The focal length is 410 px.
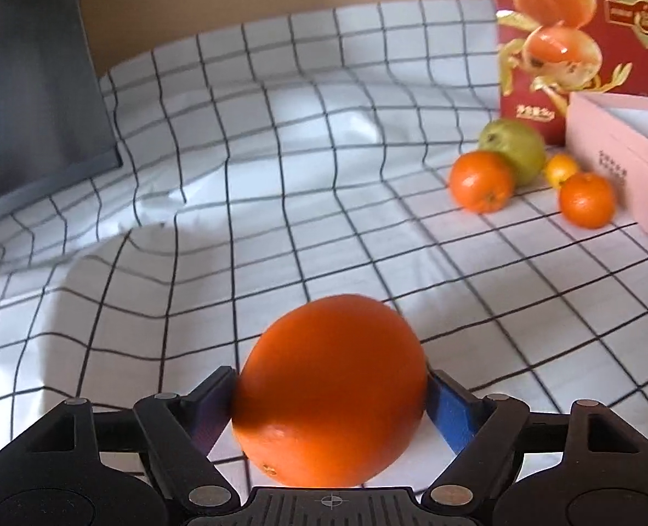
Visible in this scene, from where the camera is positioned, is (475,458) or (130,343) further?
(130,343)

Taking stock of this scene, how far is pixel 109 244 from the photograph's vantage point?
0.949ft

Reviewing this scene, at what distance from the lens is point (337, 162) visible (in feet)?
1.17

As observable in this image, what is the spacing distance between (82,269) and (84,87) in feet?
0.43

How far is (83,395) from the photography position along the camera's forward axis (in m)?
0.19

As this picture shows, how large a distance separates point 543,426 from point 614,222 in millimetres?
266

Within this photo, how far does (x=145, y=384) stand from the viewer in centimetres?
21.3

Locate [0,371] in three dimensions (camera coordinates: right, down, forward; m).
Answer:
(-0.198, 0.063, 0.186)

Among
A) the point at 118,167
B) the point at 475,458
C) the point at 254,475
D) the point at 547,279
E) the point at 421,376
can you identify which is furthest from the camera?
the point at 118,167

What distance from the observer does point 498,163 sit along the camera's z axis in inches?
10.91

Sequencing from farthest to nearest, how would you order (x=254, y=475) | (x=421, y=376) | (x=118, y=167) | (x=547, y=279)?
(x=118, y=167)
(x=547, y=279)
(x=254, y=475)
(x=421, y=376)

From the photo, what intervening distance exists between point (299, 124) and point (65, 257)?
0.23 m

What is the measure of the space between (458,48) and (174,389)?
1.427 ft

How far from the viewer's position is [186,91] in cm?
35.8

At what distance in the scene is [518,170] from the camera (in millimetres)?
294

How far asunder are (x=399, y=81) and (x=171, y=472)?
422 millimetres

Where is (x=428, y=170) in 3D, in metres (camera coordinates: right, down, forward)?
(0.099, -0.089, 0.377)

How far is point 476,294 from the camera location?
0.23m

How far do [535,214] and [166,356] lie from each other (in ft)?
0.93

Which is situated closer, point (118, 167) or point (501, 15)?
point (118, 167)

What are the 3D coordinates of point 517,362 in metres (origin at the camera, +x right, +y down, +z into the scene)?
(0.098, 0.050, 0.187)

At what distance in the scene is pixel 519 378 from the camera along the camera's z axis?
0.589 feet

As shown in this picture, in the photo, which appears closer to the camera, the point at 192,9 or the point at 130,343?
the point at 130,343
